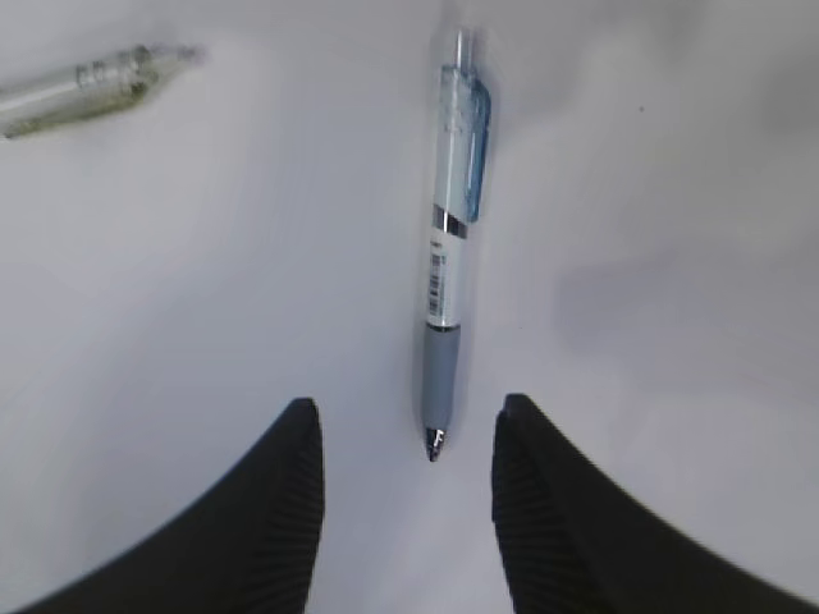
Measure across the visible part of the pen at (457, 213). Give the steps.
Actual span: about 14.1 cm
Opposite edges: (443, 443), (469, 31)
Span in the image = sqrt((469 - 443)^2 + (443 - 31)^2) = 413 px
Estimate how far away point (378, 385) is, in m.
0.23
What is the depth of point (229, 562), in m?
0.07
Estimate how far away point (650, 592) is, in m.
0.06
